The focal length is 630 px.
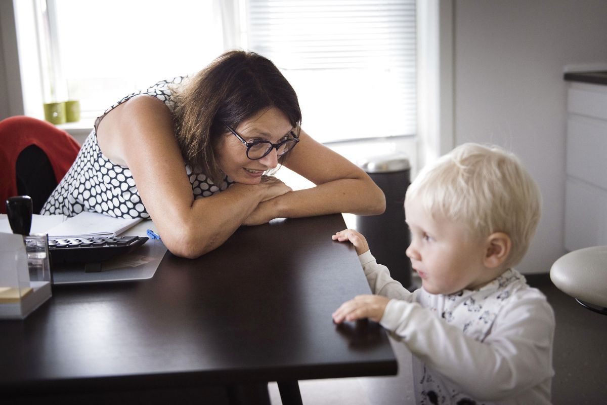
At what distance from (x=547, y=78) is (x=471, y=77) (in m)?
0.40

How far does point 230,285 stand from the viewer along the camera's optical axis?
114cm

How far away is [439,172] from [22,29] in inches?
104

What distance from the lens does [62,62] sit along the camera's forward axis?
3.35 m

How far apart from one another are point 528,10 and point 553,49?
24cm

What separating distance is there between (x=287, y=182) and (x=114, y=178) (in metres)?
1.77

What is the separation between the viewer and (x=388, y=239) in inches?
126

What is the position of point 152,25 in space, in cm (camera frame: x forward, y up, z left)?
(333, 93, 79)

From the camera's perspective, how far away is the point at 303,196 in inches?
65.1

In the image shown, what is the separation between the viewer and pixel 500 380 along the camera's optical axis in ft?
3.07

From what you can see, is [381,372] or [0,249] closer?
[381,372]

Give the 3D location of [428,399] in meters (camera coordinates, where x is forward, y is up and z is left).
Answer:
(1.18, -0.37, -0.23)

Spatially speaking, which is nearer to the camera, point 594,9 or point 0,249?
point 0,249

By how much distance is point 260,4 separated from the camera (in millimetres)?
3289

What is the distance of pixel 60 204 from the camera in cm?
188

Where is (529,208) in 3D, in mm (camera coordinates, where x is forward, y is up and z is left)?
(1049, -10, -374)

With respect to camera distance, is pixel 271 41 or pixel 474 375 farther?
pixel 271 41

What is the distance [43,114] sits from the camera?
3.25 meters

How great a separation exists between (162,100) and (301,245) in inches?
23.2

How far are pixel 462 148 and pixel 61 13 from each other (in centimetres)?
281

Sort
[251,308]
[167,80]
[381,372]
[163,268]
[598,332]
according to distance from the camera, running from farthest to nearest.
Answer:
[598,332]
[167,80]
[163,268]
[251,308]
[381,372]

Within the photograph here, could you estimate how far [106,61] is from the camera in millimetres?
3377

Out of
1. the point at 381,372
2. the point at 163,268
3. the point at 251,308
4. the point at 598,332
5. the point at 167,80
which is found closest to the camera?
the point at 381,372
